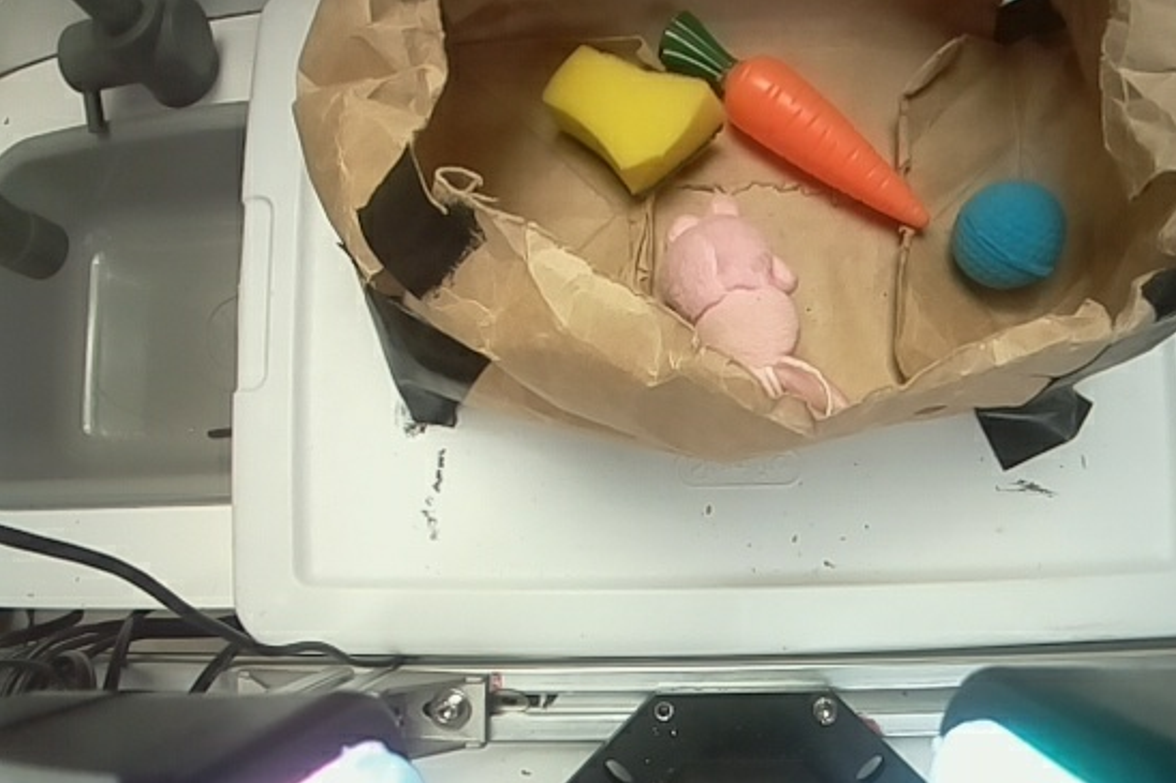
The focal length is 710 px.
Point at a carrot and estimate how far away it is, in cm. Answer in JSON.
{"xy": [816, 134], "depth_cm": 26.7}
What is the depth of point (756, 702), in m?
0.26
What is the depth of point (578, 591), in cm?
27.9
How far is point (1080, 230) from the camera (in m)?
0.25
